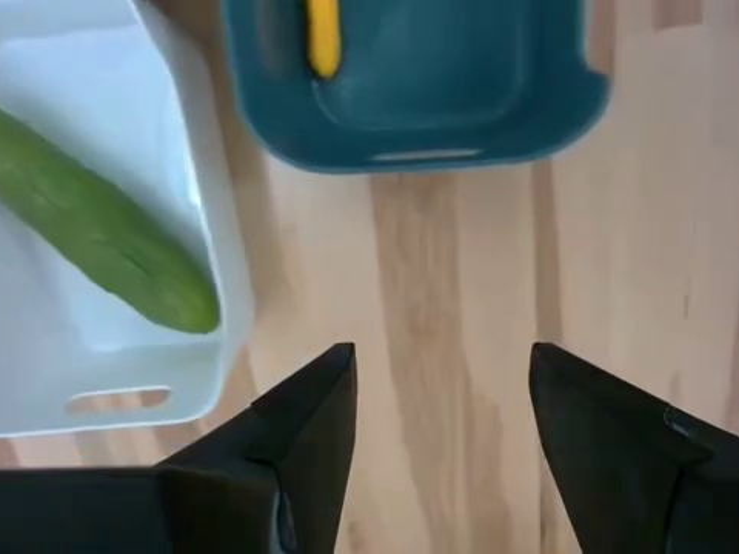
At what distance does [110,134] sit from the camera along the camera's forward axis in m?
0.279

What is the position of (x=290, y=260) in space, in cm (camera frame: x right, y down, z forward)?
(-4.6, -0.9, 29.4)

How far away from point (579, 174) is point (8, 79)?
30.9 cm

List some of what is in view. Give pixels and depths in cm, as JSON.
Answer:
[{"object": "white basket", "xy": [46, 377], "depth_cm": 28.8}]

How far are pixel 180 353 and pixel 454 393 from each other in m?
0.169

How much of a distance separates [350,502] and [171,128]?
0.260 m

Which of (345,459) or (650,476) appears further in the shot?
(345,459)

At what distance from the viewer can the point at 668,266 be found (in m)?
0.276

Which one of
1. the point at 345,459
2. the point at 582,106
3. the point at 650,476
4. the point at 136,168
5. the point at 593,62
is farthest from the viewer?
the point at 136,168

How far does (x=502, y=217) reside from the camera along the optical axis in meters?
0.276

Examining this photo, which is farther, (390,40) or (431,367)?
(431,367)

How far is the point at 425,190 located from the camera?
27.5cm

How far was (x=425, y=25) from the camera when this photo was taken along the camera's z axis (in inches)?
9.93

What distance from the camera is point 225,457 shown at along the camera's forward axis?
6.1 centimetres

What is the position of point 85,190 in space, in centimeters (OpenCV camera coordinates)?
(-14.4, -4.4, 26.0)

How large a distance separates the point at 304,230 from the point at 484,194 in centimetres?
10.3

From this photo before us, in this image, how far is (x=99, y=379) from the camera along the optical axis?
28.7 cm

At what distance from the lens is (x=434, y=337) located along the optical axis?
300 millimetres
